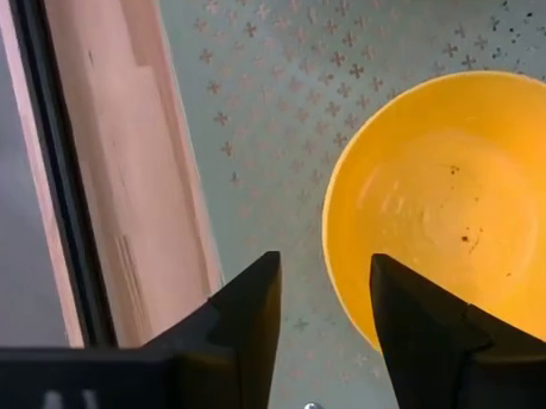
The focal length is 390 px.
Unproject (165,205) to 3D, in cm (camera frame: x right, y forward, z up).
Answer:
(-9.5, 35.0, -0.1)

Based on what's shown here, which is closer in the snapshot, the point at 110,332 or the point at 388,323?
the point at 388,323

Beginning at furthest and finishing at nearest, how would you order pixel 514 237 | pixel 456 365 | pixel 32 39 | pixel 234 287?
pixel 32 39 → pixel 514 237 → pixel 234 287 → pixel 456 365

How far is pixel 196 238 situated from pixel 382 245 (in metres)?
0.209

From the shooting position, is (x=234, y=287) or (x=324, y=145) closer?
(x=234, y=287)

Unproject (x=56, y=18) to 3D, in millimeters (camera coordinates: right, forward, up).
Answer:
(-196, 361, 169)

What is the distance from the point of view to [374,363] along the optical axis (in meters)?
0.188

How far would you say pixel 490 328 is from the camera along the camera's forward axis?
0.063 metres

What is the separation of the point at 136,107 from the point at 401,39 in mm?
252

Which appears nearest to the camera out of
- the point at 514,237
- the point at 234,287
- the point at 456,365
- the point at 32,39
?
the point at 456,365

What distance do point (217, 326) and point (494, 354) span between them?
0.142 feet

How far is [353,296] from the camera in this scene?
146 mm

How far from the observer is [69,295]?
0.352m

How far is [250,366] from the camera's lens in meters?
0.064

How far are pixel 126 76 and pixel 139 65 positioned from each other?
0.050ft

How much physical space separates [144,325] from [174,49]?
0.851 feet

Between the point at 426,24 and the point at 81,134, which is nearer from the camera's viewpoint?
the point at 426,24

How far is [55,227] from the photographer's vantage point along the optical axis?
1.141ft

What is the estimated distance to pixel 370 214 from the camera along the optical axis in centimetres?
17.6

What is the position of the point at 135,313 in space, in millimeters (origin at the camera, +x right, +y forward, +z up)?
(-125, 358, -99)

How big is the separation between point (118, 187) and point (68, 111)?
82mm

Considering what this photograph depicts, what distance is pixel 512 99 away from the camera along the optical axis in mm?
143

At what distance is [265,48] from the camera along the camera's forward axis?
186 mm
